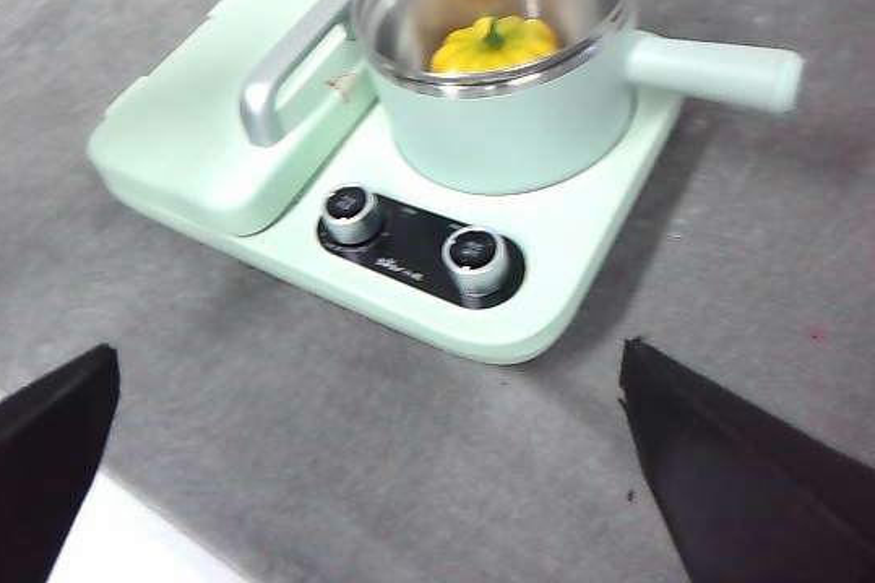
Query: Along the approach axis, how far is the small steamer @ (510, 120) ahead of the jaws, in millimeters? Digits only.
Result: 273
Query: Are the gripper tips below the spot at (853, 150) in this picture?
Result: yes
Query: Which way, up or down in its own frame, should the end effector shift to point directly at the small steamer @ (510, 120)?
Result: down
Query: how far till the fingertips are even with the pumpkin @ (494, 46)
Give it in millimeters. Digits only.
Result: 343
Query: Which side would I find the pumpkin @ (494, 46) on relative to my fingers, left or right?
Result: right
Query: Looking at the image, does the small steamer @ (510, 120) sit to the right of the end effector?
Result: yes
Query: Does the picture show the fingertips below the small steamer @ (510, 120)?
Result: yes
